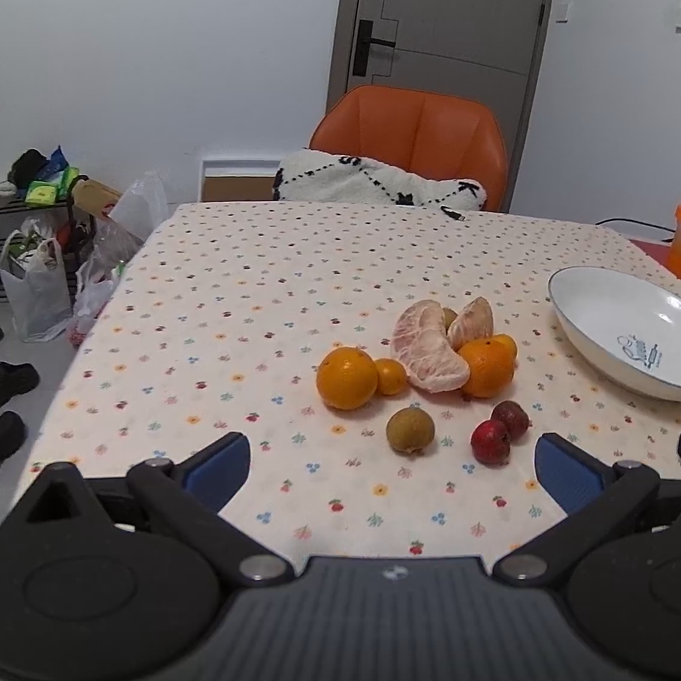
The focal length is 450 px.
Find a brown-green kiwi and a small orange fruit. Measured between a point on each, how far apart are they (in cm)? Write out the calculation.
Brown-green kiwi: at (411, 430), depth: about 24.0 cm
Small orange fruit: at (391, 376), depth: about 28.0 cm
Difference in the image plane: about 2.8 cm
Depth difference = 28.0 - 24.0 = 4.0 cm
Total distance = sqrt(difference in the image plane^2 + depth difference^2) = sqrt(2.8^2 + 4.0^2) = 4.9 cm
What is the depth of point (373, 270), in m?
0.44
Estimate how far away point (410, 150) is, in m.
1.03
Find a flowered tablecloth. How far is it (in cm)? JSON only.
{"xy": [255, 303], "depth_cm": 35.8}
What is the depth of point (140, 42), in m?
1.22
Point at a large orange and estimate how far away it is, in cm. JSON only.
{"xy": [346, 378], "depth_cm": 25.4}
